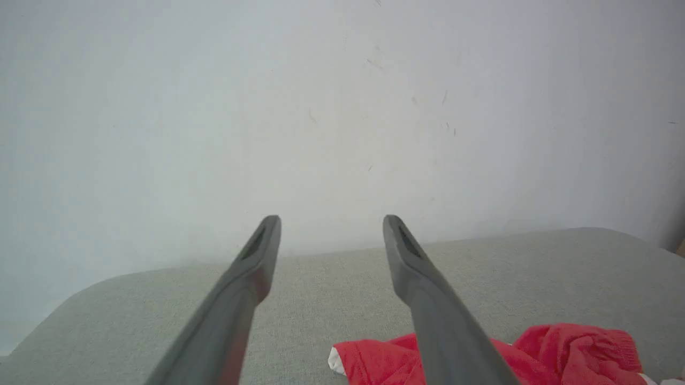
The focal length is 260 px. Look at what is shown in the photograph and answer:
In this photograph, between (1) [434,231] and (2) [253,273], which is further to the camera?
(1) [434,231]

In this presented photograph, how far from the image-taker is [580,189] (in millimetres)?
643

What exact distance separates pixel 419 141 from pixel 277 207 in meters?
0.32

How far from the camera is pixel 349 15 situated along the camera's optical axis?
0.44 meters

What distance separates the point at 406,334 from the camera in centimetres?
29.1

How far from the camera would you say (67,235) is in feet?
1.67

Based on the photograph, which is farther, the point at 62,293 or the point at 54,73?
the point at 62,293

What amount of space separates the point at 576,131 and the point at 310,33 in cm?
61.6

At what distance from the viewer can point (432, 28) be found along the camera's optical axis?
46.8 cm

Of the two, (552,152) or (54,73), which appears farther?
(552,152)

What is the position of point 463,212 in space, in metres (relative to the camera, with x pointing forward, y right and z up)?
(0.622, 0.290, -0.065)

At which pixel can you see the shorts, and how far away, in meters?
(578, 347), 0.228 meters

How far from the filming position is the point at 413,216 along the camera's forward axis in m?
0.60

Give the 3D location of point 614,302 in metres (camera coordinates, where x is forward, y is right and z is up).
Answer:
(0.329, 0.362, -0.156)

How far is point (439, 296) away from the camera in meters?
0.07

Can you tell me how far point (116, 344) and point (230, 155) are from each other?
32.1cm

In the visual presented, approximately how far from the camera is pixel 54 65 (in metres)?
0.40

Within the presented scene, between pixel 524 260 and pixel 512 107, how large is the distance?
1.024ft
